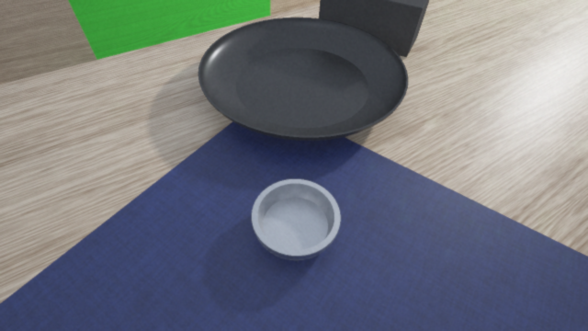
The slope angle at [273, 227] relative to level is 0°.
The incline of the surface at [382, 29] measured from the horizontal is 90°.
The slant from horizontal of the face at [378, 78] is 22°.
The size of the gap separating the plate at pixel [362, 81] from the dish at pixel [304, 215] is 3.6 cm.
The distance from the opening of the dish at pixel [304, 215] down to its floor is 1.3 cm.
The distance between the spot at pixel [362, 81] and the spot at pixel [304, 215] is 17.2 cm.
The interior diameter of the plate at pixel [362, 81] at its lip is 19.3 cm.
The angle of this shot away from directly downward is 41°.
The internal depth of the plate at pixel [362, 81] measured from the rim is 2.0 cm.
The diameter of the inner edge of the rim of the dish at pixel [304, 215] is 4.9 cm.
